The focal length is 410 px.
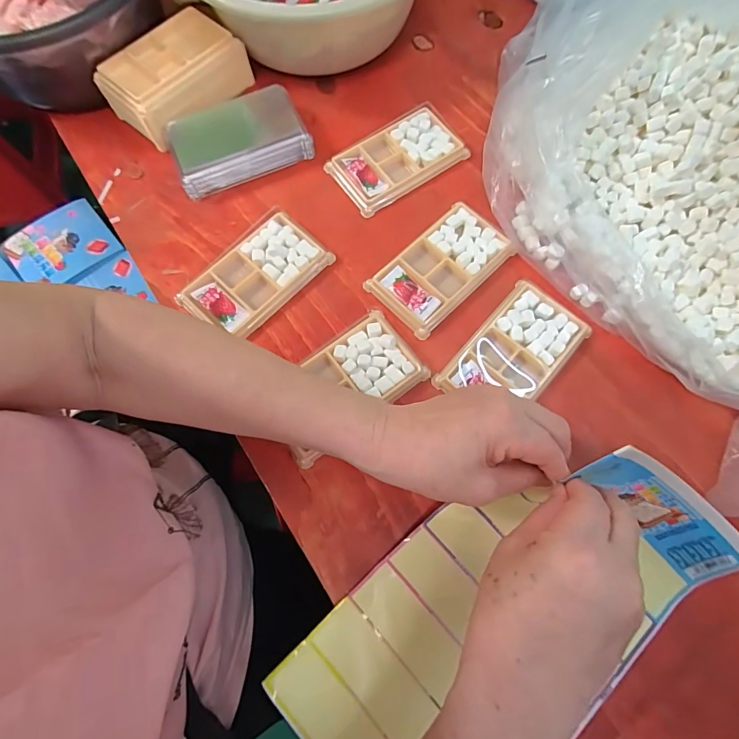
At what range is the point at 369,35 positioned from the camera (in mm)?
428

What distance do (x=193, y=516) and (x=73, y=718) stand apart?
0.165 m

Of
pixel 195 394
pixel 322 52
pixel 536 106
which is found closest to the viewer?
pixel 195 394

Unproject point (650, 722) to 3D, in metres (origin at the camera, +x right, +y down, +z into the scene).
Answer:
(0.202, 0.253, 0.295)

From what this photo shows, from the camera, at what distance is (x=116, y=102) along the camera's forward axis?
1.422 feet

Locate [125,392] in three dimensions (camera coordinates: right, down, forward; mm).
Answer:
(-163, 15, 275)

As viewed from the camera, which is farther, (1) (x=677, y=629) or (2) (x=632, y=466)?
(1) (x=677, y=629)

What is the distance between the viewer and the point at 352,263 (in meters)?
0.413

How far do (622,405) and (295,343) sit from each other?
301 millimetres

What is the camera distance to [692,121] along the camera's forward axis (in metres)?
0.390

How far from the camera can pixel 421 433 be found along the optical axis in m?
0.246

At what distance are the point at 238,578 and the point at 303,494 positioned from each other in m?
0.111

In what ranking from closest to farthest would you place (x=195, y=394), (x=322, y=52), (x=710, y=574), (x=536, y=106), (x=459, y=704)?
(x=459, y=704) → (x=195, y=394) → (x=710, y=574) → (x=536, y=106) → (x=322, y=52)

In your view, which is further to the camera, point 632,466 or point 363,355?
point 363,355

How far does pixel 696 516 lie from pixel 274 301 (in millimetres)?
374

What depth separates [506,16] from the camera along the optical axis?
513 mm

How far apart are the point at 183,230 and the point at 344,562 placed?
14.00 inches

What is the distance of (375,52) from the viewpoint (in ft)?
1.539

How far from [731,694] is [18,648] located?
1.467ft

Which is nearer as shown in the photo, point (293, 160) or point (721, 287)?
point (721, 287)

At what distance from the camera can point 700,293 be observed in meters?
0.375

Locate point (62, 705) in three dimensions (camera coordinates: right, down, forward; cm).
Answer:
(-14.0, 15.3, 18.8)

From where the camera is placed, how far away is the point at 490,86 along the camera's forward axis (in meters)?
0.481
